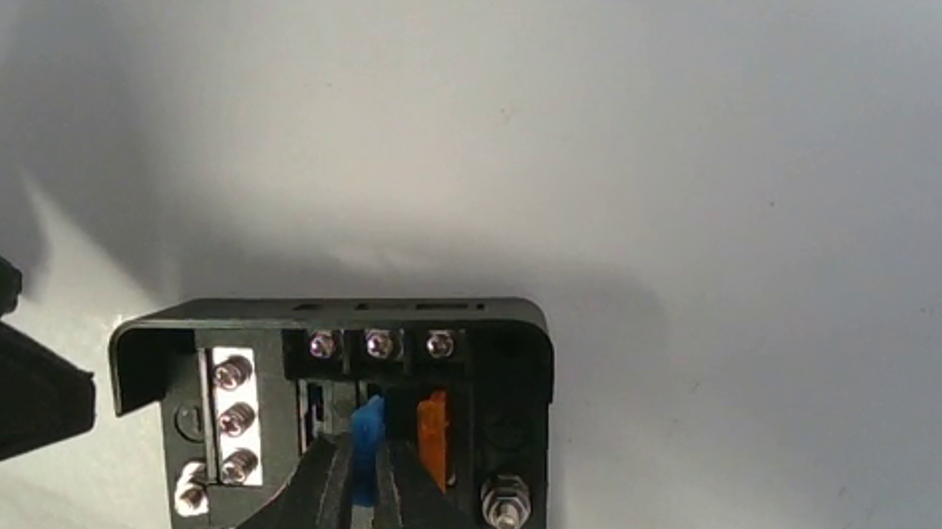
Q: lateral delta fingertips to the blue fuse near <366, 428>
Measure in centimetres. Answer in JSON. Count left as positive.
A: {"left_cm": -0.4}
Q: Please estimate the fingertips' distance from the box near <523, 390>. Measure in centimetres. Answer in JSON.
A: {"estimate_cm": 3.5}
